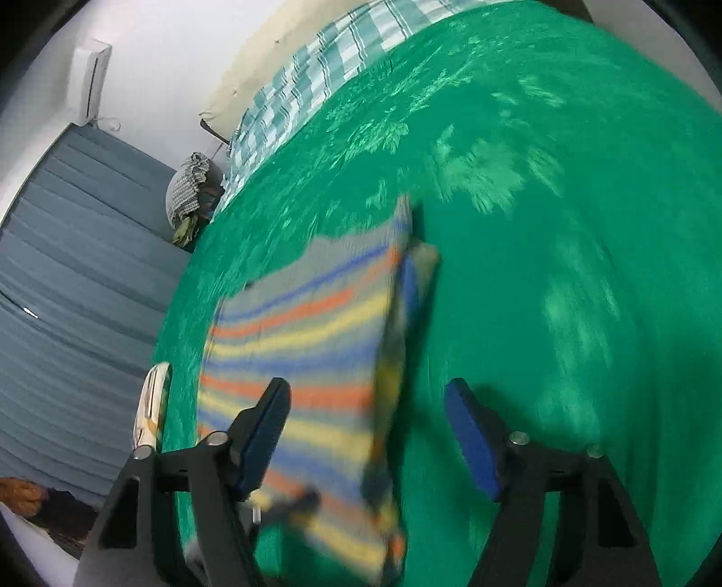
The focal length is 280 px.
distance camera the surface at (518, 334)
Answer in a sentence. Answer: The distance between the lens and the surface at (518, 334) is 14.3 centimetres.
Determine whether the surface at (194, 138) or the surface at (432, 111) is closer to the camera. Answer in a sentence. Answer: Depth-wise, of the surface at (194, 138) and the surface at (432, 111), the nearer is the surface at (432, 111).
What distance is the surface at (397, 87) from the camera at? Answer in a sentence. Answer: The picture puts the surface at (397, 87) at a depth of 36.7 centimetres.
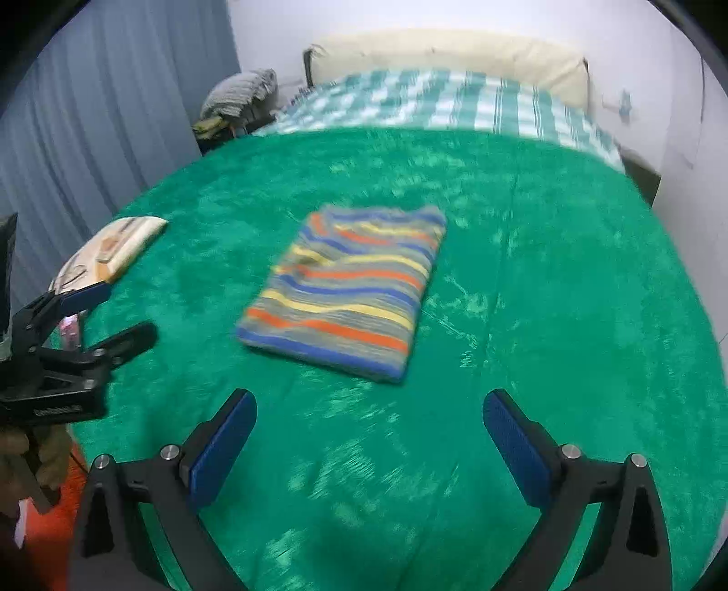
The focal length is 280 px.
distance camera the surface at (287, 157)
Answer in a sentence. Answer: The distance between the lens and the surface at (287, 157) is 75.0 centimetres.
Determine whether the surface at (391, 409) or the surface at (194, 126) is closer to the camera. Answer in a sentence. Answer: Depth-wise, of the surface at (391, 409) and the surface at (194, 126), the nearer is the surface at (391, 409).
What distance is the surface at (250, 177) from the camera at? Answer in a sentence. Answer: The picture puts the surface at (250, 177) at a depth of 68.7 centimetres.
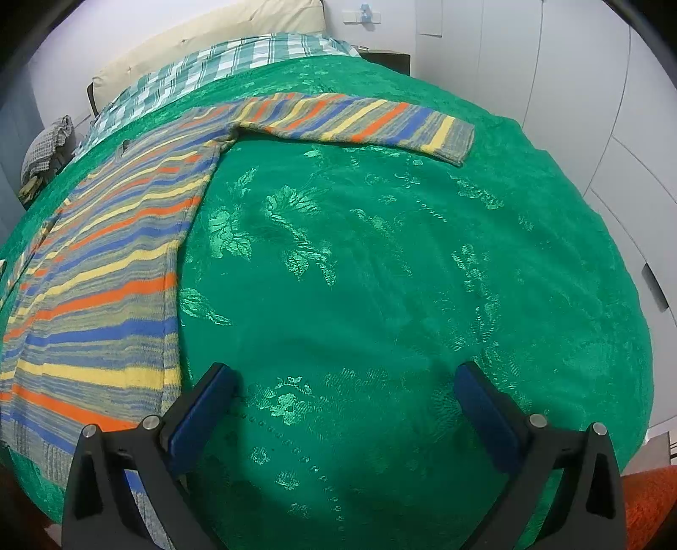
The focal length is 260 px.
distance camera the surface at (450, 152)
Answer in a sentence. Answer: The distance between the lens and the surface at (450, 152) is 18.5 centimetres.
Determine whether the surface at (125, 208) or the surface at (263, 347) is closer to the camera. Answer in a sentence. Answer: Depth-wise, of the surface at (125, 208) and the surface at (263, 347), the nearer is the surface at (263, 347).
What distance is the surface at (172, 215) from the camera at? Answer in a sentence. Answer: The picture puts the surface at (172, 215) at a depth of 17.0 centimetres.
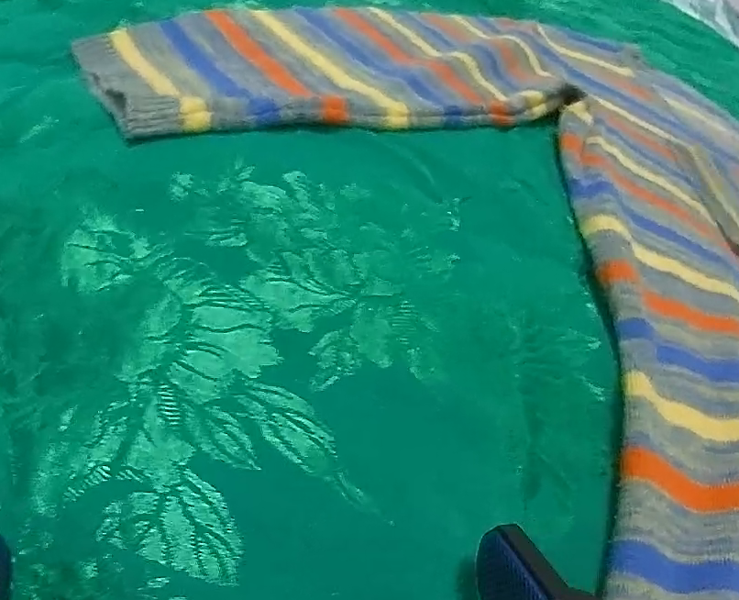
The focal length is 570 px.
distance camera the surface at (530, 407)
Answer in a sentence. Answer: The distance between the lens and the surface at (530, 407) is 16.4 centimetres.
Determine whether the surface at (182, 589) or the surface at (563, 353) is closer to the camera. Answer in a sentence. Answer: Depth-wise, of the surface at (182, 589) and the surface at (563, 353), the nearer is the surface at (182, 589).
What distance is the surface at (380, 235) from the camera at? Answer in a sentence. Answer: The picture puts the surface at (380, 235) at a depth of 19.0 centimetres.
